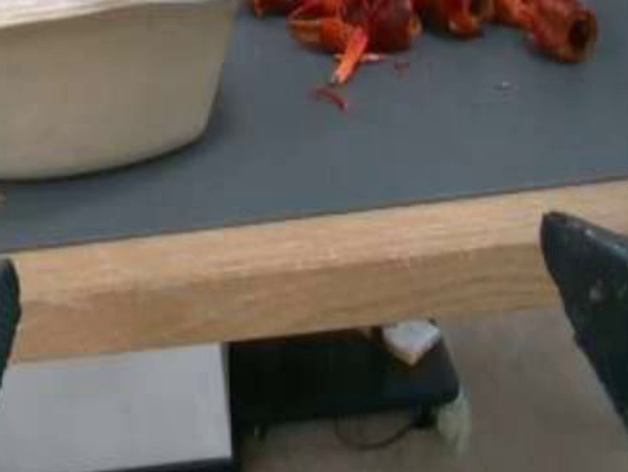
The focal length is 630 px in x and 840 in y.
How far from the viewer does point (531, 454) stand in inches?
48.30

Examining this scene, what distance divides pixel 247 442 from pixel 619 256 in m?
1.193

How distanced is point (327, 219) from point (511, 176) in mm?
72

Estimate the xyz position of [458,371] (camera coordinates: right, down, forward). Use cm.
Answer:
(29.7, 21.4, 139.6)

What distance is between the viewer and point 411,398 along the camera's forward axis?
1.257 meters

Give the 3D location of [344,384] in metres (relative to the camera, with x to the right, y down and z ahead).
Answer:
(0.055, 0.221, 1.286)

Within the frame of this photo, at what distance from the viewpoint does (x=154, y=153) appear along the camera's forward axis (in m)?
0.272

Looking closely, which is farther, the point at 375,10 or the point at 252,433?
the point at 252,433

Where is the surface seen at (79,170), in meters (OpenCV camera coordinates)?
(-0.102, -0.021, 0.262)

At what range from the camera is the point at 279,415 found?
1226mm

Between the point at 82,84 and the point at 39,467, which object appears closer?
the point at 82,84

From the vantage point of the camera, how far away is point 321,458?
1.218m

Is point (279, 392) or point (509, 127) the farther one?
point (279, 392)

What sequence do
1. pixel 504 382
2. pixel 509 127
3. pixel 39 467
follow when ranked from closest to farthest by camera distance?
pixel 509 127
pixel 39 467
pixel 504 382

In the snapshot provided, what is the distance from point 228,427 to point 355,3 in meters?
0.855

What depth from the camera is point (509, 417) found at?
4.263ft

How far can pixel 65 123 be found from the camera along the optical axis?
244mm

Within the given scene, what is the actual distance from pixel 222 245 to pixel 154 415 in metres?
0.936

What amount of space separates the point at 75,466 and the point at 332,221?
103.9 cm

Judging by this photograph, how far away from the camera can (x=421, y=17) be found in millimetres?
396

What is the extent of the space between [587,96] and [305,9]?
0.575 ft

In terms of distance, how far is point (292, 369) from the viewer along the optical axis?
4.311 feet

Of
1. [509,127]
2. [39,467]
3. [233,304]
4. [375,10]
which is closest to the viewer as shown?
[233,304]
